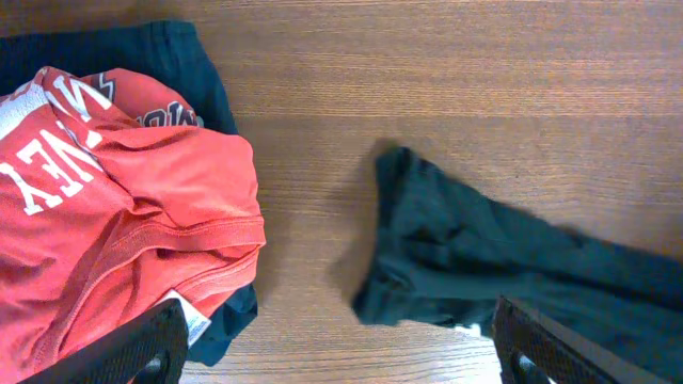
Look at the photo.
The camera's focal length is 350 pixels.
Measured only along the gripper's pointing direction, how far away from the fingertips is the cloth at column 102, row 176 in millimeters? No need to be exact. Measured along the approach axis, the fingertips are short of the cloth at column 102, row 176 by 150 millimetres.
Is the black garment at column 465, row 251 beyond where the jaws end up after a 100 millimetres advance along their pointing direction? yes
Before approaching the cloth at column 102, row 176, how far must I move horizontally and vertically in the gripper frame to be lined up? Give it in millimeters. The alignment correction needed for the cloth at column 102, row 176 in gripper coordinates is 168 millimetres left and 24 millimetres down.
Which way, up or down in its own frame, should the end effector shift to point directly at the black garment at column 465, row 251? In the gripper's own frame, pointing straight at the black garment at column 465, row 251 requires the gripper to move down.
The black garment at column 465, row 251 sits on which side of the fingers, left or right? To line up with the black garment at column 465, row 251, the gripper must shift right.
